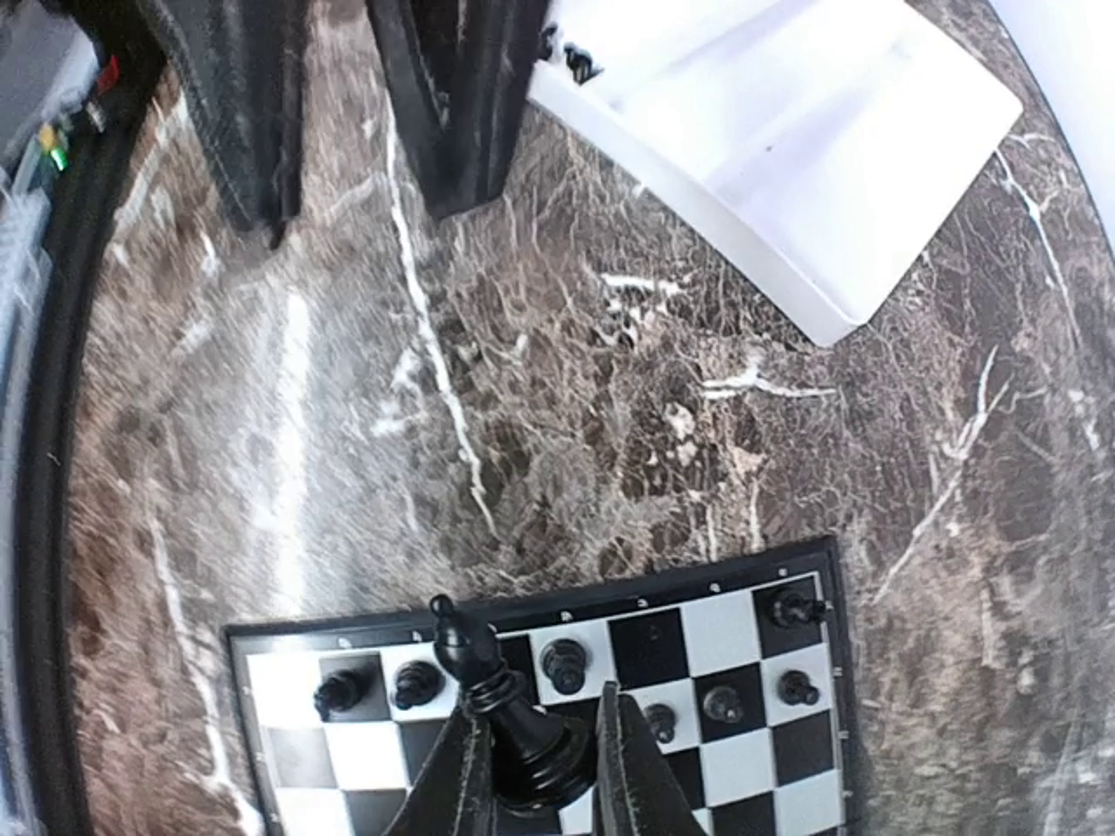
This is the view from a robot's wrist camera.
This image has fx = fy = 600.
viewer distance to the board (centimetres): 23.3
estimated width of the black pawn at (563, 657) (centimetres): 1.7
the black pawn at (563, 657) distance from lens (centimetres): 22.7
